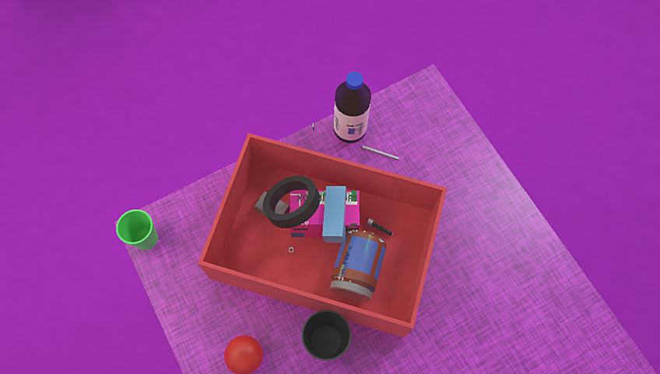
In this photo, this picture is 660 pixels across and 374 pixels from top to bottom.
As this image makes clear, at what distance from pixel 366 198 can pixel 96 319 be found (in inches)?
41.03

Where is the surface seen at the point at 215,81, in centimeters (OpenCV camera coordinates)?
(-39.8, -36.8, 209.3)

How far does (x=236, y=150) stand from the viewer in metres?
1.998

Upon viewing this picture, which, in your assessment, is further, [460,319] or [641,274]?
[641,274]

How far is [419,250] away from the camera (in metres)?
1.159

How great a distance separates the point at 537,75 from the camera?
2116 millimetres

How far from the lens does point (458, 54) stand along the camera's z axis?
2.143 m

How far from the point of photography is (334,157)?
1100mm

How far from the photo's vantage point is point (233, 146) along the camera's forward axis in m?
2.004

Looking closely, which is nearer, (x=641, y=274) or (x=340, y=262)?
(x=340, y=262)

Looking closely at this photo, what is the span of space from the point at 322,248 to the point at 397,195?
17.7cm

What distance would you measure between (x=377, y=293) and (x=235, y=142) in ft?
3.377

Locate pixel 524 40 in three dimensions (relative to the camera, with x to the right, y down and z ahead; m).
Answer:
(0.705, -0.531, 2.168)

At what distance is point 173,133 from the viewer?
201.8 cm

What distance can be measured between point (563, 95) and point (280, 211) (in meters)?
1.352

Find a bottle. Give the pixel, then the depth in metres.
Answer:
(352, 108), 1.112 metres

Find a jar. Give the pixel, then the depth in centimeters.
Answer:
(358,266), 106.2 centimeters

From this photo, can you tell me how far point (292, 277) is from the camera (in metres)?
1.137

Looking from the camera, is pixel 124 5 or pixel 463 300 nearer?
pixel 463 300
